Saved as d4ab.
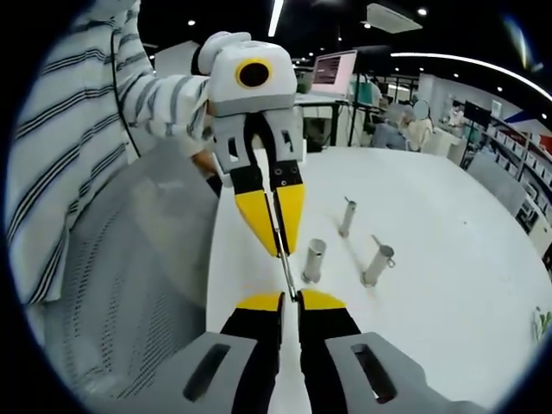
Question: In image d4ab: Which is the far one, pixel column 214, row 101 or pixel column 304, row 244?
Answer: pixel column 304, row 244

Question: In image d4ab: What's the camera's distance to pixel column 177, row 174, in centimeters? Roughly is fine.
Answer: about 29 cm

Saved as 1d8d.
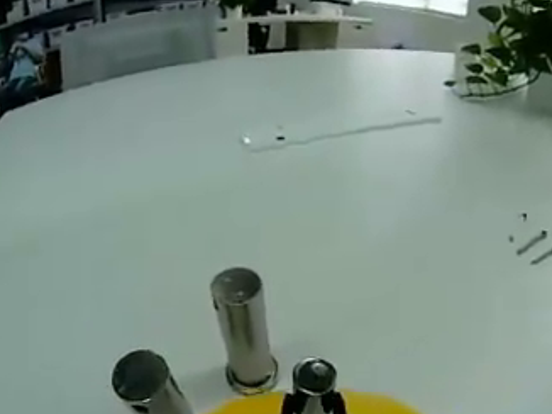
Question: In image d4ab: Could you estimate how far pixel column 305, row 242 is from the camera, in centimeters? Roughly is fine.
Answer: about 28 cm

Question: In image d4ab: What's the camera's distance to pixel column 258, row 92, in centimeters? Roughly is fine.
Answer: about 13 cm

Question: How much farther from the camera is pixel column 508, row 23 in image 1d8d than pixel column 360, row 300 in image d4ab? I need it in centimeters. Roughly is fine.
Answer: 34 cm

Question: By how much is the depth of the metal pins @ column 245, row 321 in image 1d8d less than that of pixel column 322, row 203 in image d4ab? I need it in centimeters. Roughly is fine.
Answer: 23 cm

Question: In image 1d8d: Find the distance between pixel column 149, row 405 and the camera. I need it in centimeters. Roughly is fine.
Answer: about 9 cm

